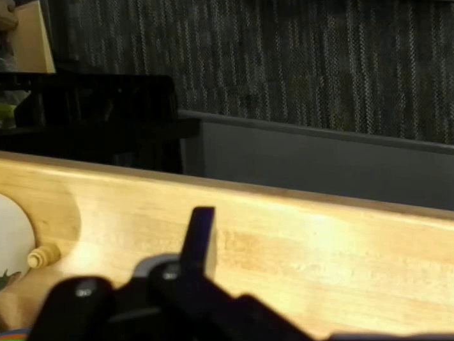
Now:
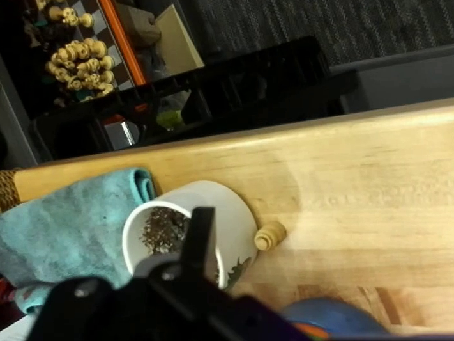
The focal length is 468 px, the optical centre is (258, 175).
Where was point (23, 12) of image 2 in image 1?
out of view
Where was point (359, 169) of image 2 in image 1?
[132, 217]
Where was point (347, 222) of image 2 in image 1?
[113, 258]
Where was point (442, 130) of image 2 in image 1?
[197, 203]
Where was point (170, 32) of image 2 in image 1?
[28, 26]
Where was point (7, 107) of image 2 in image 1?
out of view
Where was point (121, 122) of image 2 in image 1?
out of view
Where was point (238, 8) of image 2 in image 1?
[107, 27]
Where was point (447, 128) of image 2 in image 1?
[200, 203]
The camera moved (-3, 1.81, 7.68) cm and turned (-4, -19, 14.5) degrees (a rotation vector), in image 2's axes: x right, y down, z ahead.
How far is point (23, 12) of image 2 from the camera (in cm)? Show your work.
In image 1: out of view, so can't triangulate
Depth by eye: about 113.7 cm
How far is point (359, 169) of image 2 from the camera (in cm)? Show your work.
In image 1: (132, 217)
Lens distortion: small
Without the rotation = (132, 217) rotated by (4, 19, -14.5) degrees = (299, 193)
Disparity in x = 299 - 359 = -60 px
Pixels from centre = 299 - 258 = 41 px
Depth = (focal length * move right - pixels from centre * move ahead) / disparity = (468 * (-3) - 41 * 7.68) / (-60) = (-1404 - 314.88) / (-60) = -1718.88 / (-60) = 28.6 cm
